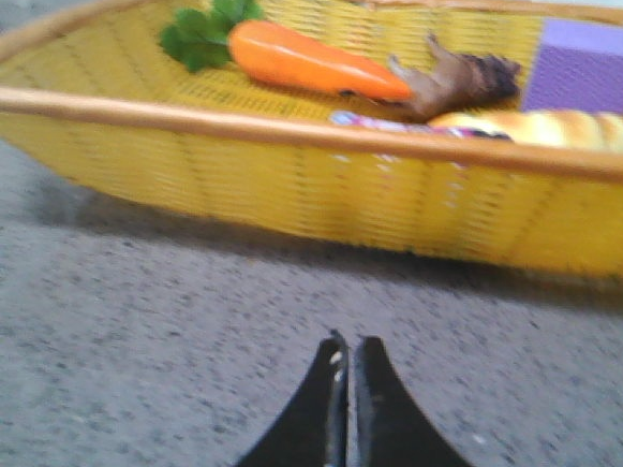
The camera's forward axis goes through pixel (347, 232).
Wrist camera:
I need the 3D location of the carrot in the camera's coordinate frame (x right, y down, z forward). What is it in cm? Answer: -2.5, -11.7, 35.9
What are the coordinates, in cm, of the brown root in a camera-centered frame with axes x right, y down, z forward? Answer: 8.0, -10.4, 36.8
